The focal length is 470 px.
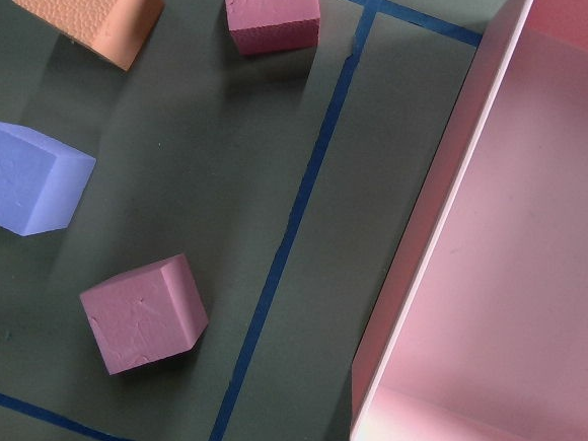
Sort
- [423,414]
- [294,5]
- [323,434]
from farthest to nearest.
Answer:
1. [323,434]
2. [423,414]
3. [294,5]

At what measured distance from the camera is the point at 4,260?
14.90 inches

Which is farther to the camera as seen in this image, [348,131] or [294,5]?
[348,131]

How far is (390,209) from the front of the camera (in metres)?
0.365

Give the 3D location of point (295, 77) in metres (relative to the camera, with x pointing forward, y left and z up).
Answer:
(0.359, -0.001, 0.110)

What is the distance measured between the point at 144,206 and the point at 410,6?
0.256 m

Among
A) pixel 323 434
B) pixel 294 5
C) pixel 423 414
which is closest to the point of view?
pixel 294 5

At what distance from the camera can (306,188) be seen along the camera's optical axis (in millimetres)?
366

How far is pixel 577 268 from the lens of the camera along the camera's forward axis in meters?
0.361

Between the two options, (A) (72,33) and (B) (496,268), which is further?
(B) (496,268)

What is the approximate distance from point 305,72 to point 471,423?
305 mm

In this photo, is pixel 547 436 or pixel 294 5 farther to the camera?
pixel 547 436

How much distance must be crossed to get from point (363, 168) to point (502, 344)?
0.177 m

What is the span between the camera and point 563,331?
0.366 metres

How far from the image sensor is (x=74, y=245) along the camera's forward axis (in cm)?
37.6

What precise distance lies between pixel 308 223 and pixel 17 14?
0.276 m

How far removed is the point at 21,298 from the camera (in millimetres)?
380

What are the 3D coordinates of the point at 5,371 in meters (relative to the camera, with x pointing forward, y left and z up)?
(0.385, 0.233, -0.122)

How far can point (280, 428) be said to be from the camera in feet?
1.251

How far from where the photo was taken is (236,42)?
324mm

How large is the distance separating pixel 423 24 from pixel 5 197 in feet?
1.055

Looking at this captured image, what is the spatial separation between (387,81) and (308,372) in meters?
0.237

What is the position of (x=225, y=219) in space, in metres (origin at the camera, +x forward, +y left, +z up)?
(0.370, 0.054, 0.001)
